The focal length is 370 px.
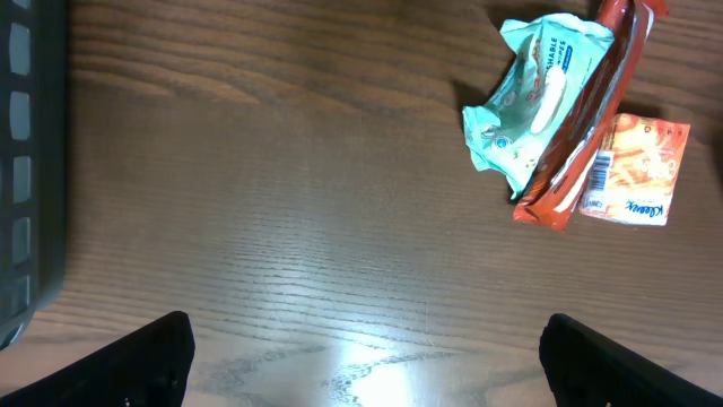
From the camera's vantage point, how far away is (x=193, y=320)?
284mm

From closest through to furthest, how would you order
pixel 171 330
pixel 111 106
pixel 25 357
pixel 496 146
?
pixel 171 330 → pixel 496 146 → pixel 111 106 → pixel 25 357

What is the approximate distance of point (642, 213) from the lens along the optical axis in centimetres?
25.5

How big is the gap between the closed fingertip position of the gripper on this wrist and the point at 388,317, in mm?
203

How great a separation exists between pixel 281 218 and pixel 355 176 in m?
0.064

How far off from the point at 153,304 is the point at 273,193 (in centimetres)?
12.8

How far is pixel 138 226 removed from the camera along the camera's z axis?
0.273 m

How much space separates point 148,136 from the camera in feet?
0.870

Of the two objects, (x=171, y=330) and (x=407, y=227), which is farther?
(x=407, y=227)

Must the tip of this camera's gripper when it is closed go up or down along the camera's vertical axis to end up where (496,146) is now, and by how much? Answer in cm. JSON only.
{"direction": "up", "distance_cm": 7.2}

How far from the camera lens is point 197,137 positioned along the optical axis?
0.875 feet

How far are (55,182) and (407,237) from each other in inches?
10.07

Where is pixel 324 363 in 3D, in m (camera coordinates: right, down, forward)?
(-0.032, 0.127, 0.292)

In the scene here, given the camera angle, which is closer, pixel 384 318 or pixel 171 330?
pixel 171 330

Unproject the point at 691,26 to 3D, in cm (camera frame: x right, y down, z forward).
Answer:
(24.3, -13.2, 27.1)

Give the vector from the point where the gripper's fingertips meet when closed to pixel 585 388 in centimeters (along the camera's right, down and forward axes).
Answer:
(4.9, 0.7, -1.6)

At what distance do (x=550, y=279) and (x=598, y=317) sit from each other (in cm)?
5.3

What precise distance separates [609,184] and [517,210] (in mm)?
65

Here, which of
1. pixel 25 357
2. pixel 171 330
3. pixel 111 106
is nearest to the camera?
pixel 171 330

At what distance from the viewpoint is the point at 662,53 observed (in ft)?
0.893

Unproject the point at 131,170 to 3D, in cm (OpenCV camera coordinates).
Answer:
(-17.1, -2.5, 26.8)

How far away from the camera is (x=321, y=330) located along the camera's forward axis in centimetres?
28.9

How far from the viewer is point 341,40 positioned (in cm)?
26.2

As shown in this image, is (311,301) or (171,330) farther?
(311,301)

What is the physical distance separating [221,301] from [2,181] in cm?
15.1

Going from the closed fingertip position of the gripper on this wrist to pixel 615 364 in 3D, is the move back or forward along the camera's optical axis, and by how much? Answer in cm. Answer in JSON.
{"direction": "back", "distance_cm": 2.6}

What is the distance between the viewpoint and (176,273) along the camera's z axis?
27.9cm
